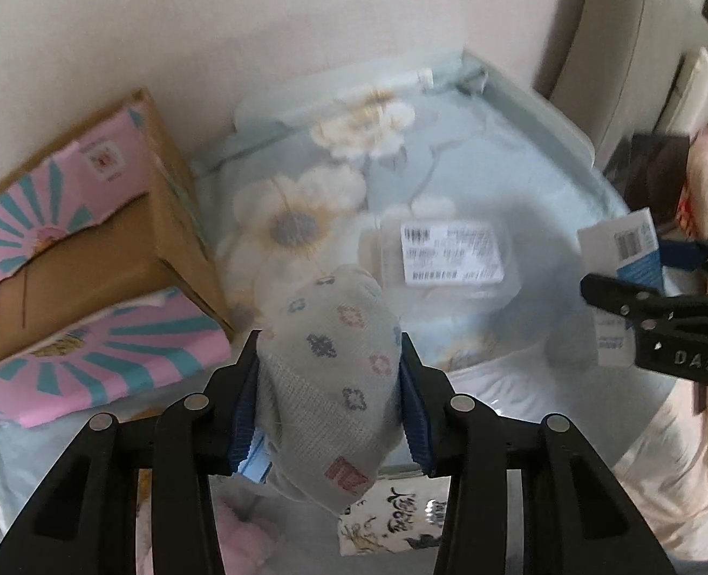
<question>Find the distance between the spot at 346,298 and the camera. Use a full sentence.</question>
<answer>From where the picture was taken, the spot at 346,298 is about 10.0 cm away.</answer>
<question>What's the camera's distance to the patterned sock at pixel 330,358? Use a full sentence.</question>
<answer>The distance between the camera and the patterned sock at pixel 330,358 comes out to 8.9 cm.</answer>
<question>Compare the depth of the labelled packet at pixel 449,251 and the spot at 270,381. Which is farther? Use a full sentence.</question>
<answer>For the labelled packet at pixel 449,251 versus the spot at 270,381, the deeper object is the labelled packet at pixel 449,251.</answer>
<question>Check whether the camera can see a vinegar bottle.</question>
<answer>no</answer>
